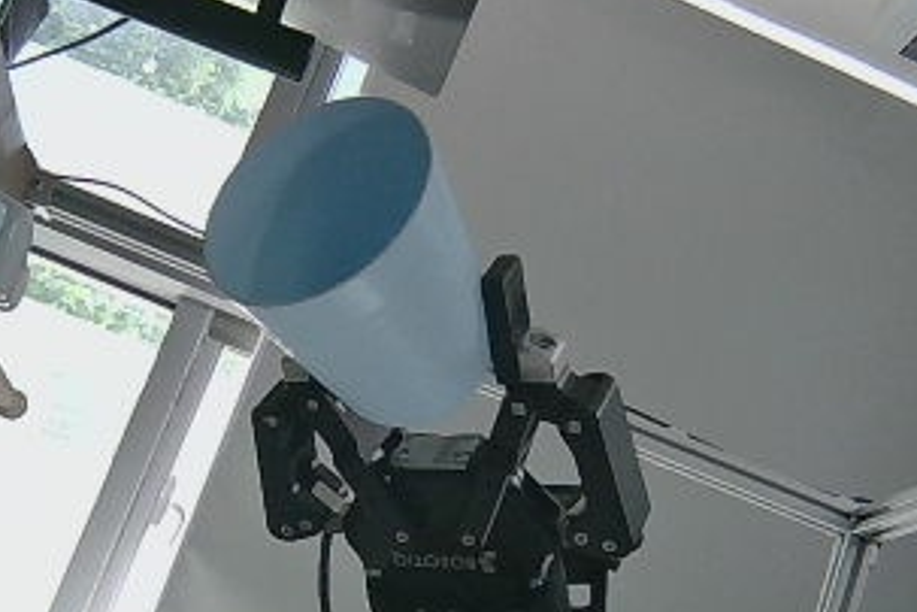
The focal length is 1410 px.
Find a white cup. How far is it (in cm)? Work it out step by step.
Location: (340, 240)
Edges: (260, 147), (488, 361)
Apparent size = √((488 - 260)² + (361 - 147)²) = 313 px
True size ≈ 10.8 cm
Distance = focal length × true size / apparent size = 1410 × 10.8 / 313 = 48.7 cm
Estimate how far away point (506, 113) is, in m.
2.783
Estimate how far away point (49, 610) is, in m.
2.672
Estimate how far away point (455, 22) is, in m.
1.116
